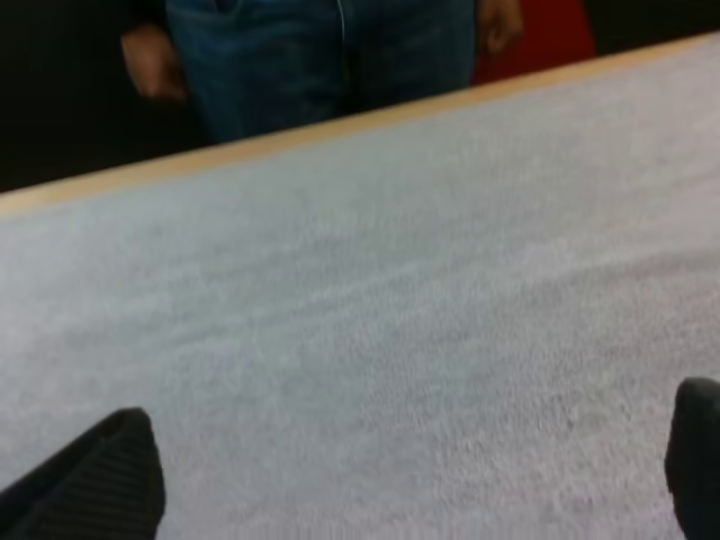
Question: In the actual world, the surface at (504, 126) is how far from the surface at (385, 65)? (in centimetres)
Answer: 18.9 cm

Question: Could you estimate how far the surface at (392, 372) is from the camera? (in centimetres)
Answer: 39.7 cm

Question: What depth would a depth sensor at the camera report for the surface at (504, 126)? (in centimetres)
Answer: 58.6 cm

